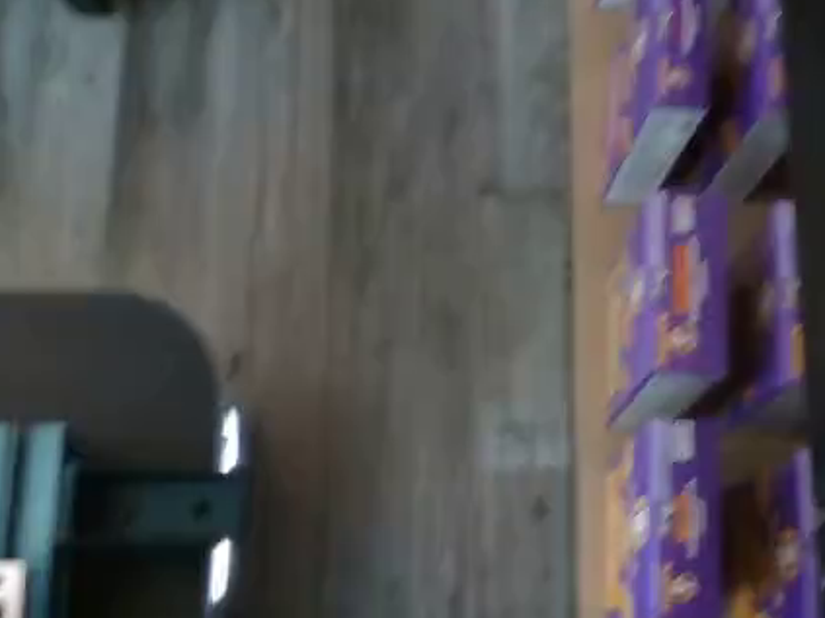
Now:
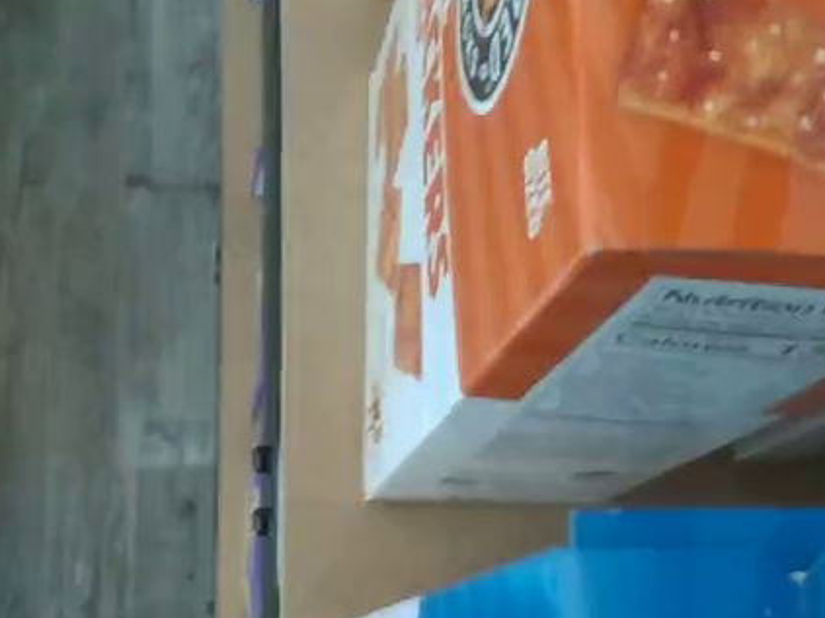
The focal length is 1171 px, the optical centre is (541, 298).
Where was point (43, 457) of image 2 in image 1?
[412, 454]
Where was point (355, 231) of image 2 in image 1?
out of view
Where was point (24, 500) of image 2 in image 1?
[395, 494]
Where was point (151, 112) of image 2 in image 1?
[500, 122]
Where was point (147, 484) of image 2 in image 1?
[503, 484]
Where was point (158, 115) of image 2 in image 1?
[507, 126]
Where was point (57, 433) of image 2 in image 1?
[423, 432]
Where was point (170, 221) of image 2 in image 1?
[519, 228]
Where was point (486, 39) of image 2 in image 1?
out of view
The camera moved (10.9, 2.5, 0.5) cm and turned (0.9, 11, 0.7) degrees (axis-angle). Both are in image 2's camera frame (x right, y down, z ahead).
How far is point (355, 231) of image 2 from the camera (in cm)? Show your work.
Same point in image 1: out of view, so can't triangulate
Estimated depth ≈ 36.7 cm
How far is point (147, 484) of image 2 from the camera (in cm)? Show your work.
Same point in image 1: (503, 484)
Lens distortion: small
Corrected for the turn = (503, 484) rotated by (-0.9, -11, -0.7) degrees = (276, 510)
Shift in x = 276 − 147 = 129 px
Pixels from centre = 276 − 541 = -265 px
Depth = (focal length × move right − pixels from centre × move ahead) / shift = (1171 × 10.9 − (-265) × 0.5) / 129 = (12763.9 − (-132.5)) / 129 = 12896.4 / 129 = 100.0 cm
